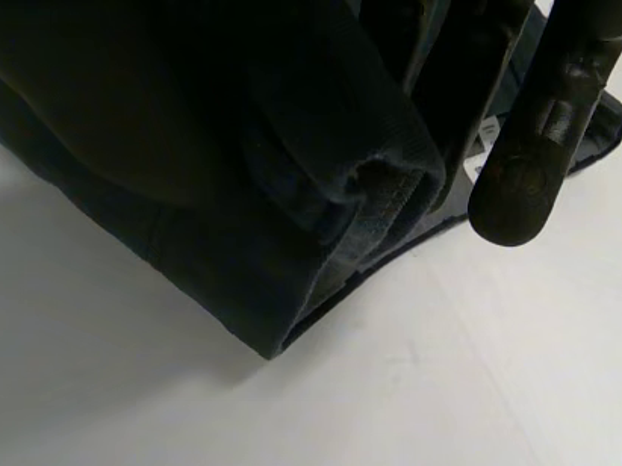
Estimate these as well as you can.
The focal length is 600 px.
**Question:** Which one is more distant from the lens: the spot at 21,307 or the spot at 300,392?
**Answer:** The spot at 300,392

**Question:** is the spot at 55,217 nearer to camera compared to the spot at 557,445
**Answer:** Yes

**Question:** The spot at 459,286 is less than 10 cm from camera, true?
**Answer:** No

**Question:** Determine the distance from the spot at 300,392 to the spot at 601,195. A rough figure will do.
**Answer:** 26 cm

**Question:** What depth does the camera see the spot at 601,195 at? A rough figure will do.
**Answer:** 36 cm

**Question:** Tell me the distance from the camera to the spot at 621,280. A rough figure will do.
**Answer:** 33 cm

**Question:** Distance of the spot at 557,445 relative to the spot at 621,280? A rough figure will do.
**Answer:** 13 cm

